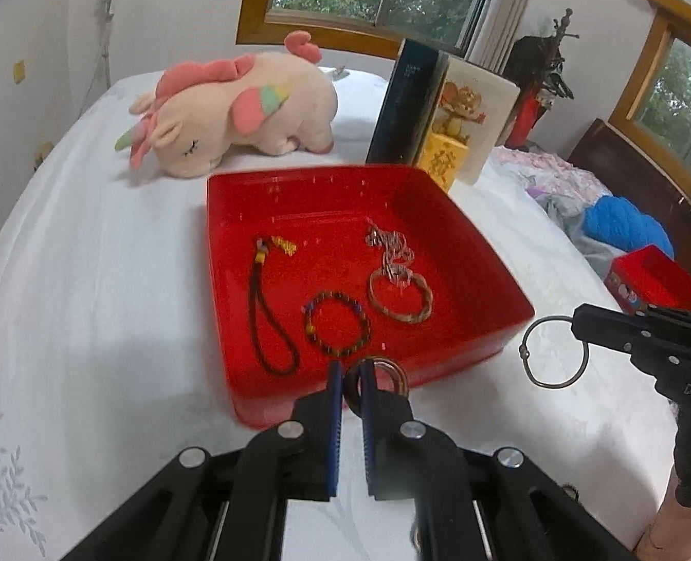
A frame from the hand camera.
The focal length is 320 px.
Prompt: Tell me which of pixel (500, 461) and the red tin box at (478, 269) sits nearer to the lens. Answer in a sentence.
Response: Depth-wise, of pixel (500, 461) and the red tin box at (478, 269), the nearer is pixel (500, 461).

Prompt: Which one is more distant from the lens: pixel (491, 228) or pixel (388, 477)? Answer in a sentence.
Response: Looking at pixel (491, 228) and pixel (388, 477), the one further back is pixel (491, 228).

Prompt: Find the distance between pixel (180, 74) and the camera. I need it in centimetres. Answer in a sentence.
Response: From where the picture was taken, pixel (180, 74) is about 27.2 cm away.

